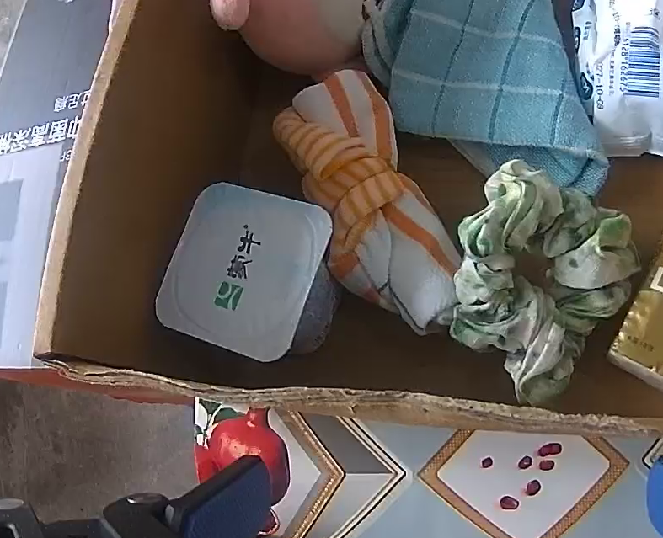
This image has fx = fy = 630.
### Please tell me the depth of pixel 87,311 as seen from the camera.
around 0.213 meters

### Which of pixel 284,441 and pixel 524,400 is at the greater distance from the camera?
pixel 284,441

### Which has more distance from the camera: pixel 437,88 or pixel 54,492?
pixel 54,492

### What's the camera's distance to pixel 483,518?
around 0.256 meters

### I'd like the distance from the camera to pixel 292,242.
around 0.240 meters

